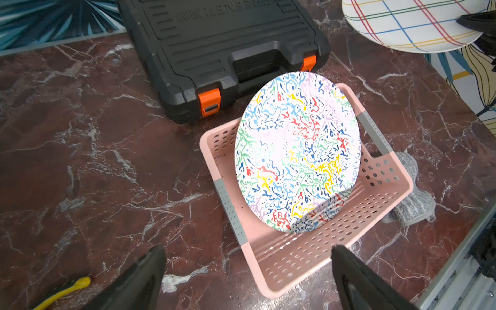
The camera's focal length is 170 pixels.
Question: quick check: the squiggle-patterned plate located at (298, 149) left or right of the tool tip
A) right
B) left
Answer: A) right

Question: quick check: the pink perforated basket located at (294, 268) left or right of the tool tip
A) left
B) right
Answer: B) right

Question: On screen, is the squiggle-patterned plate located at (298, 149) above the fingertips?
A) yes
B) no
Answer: A) yes

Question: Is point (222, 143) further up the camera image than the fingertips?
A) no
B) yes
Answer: B) yes

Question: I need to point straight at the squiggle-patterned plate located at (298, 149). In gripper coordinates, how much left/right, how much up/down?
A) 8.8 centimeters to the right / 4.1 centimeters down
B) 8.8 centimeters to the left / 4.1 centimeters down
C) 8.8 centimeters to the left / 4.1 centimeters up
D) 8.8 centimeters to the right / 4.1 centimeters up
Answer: A) 8.8 centimeters to the right / 4.1 centimeters down

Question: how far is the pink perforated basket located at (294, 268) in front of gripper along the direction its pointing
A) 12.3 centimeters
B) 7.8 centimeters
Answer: B) 7.8 centimeters

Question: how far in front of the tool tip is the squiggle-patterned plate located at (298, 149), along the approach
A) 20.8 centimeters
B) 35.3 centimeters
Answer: A) 20.8 centimeters

